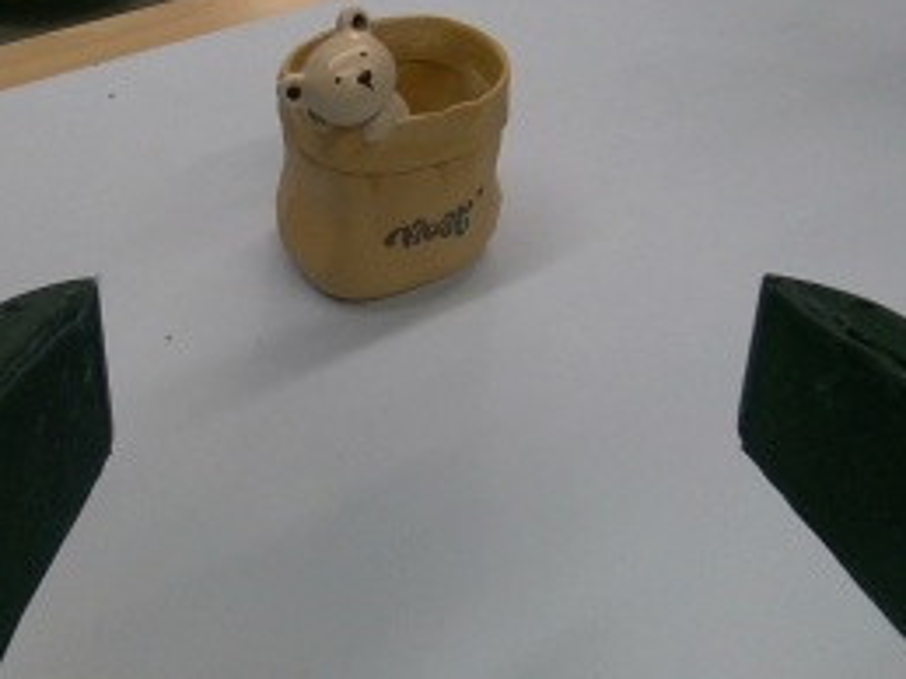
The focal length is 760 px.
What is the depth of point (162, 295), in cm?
29.0
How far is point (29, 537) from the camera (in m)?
0.076
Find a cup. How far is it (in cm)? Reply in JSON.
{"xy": [393, 159], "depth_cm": 23.8}
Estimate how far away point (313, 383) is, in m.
0.257
